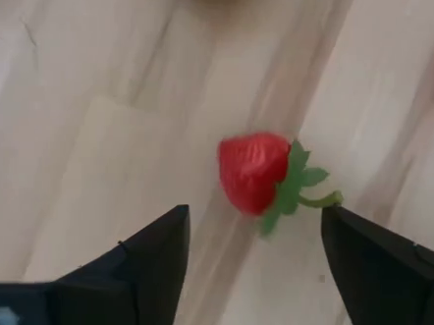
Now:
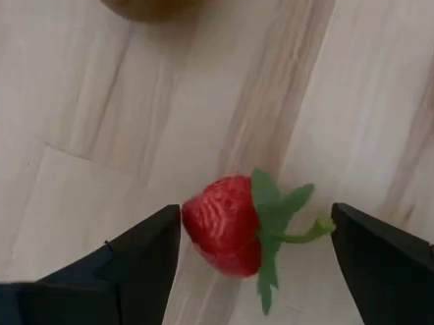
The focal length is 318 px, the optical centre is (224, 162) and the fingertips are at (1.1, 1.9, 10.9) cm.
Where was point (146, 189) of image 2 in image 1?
[183, 137]
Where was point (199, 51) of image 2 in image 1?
[237, 18]
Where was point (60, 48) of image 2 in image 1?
[114, 3]
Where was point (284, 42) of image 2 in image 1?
[314, 11]
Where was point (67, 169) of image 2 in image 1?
[113, 115]
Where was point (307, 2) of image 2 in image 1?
out of view
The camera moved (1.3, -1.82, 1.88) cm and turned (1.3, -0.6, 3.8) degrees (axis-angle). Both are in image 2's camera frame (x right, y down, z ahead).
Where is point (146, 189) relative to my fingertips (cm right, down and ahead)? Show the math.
Same point in image 1: (183, 137)
Lens distortion: small
Corrected for the turn = (183, 137) rotated by (-1.3, 0.6, -3.8) degrees = (185, 147)
Disparity in y = 147 - 189 = -42 px
Pixels from centre = 147 - 162 = -15 px
Depth = (focal length * move down - pixels from centre * move ahead) / disparity = (318 * (-1.82) - (-15) * 1.88) / (-42) = (-578.76 - (-28.2)) / (-42) = -550.56 / (-42) = 13.1 cm
Right of the camera = (x - centre x) * depth / focal length = (146 - 224) * 13.1 / 318 = -3.2 cm
Down from the camera = (y - centre y) * depth / focal length = (189 - 162) * 13.1 / 318 = 1.1 cm
Offset = (right, down, depth) - fingertips = (-3.2, 1.1, 13.1) - (1.1, 1.9, 10.9) = (-4.3, -0.8, 2.2) cm
Between the fingers? no
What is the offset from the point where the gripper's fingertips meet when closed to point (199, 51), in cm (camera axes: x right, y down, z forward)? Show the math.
Same point in image 1: (237, 18)
Lens distortion: small
Corrected for the turn = (237, 18) rotated by (-1.3, 0.6, -3.8) degrees = (231, 26)
Disparity in x = 231 - 199 = 32 px
Pixels from centre = 231 - 224 = 7 px
Depth = (focal length * move right - pixels from centre * move ahead) / disparity = (318 * 1.3 - 7 * 1.88) / 32 = (413.4 - 13.16) / 32 = 400.24 / 32 = 12.5 cm
Right of the camera = (x - centre x) * depth / focal length = (199 - 224) * 12.5 / 318 = -1.0 cm
Down from the camera = (y - centre y) * depth / focal length = (51 - 162) * 12.5 / 318 = -4.4 cm
Offset = (right, down, depth) - fingertips = (-1.0, -4.4, 12.5) - (1.1, 1.9, 10.9) = (-2.1, -6.3, 1.6) cm
Between the fingers? no
